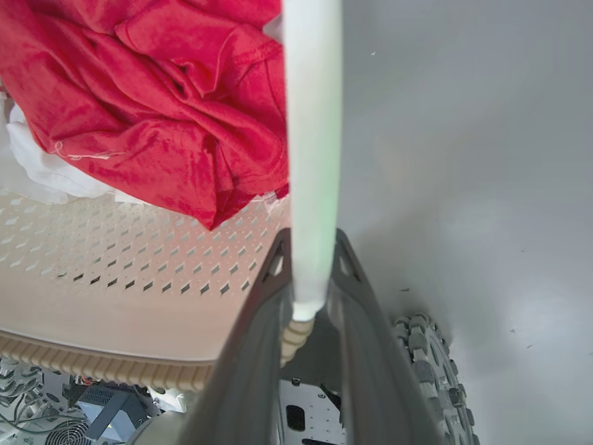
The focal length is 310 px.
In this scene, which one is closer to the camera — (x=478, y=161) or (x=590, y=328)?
(x=478, y=161)

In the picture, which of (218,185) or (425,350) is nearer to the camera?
(218,185)

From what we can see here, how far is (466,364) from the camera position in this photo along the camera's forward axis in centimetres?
50.8

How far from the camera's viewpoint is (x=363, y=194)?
1.190 ft

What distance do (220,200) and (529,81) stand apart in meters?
0.287

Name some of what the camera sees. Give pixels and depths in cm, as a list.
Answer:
- knobbly wheel [431, 364]: 34.3 cm

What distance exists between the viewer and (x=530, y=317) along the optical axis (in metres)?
0.425

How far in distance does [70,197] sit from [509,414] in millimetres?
762

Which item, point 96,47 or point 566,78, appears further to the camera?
point 566,78

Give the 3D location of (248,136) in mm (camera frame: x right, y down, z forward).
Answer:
(-34, -60, 210)

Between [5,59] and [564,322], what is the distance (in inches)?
26.20

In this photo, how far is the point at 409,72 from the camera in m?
0.273

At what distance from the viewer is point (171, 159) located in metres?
0.213

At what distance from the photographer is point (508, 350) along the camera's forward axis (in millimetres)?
469

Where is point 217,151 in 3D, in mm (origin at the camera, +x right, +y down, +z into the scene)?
(-56, -51, 215)

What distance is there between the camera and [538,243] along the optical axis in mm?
353

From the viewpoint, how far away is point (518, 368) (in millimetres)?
484

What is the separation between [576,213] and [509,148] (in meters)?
0.121
